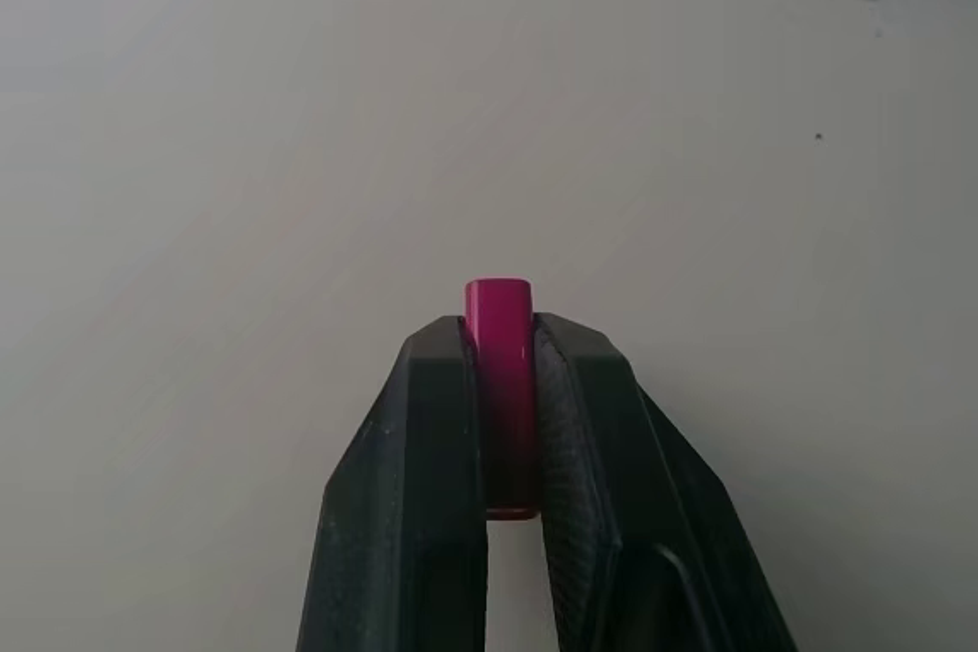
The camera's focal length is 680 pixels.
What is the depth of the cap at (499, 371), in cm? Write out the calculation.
True size ~ 3.2 cm
Edges: (497, 278), (504, 517)
Size in pixels = sqrt((504 - 497)**2 + (517 - 278)**2) = 239 px
Distance from the camera = focal length * true size / size in pixels = 680 * 3.2 / 239 = 9.1 cm
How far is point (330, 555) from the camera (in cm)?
6.2
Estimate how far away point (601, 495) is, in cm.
6.2
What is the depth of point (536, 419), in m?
0.085
